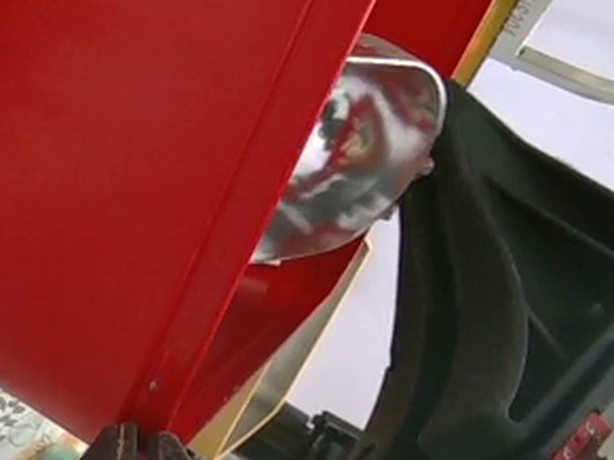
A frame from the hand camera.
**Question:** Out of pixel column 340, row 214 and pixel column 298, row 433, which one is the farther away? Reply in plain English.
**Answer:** Pixel column 298, row 433.

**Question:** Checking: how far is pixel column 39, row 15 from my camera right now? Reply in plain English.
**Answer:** Maybe 12.9 cm.

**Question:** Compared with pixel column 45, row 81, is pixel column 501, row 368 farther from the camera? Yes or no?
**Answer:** yes

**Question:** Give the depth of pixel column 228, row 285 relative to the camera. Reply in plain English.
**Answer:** 12.8 cm or so.

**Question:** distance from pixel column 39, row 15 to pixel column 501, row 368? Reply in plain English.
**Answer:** 11.3 cm

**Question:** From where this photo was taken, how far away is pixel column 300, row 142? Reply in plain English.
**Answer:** It's about 12.2 cm away.

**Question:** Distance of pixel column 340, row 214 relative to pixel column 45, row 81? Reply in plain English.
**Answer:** Looks like 10.5 cm.

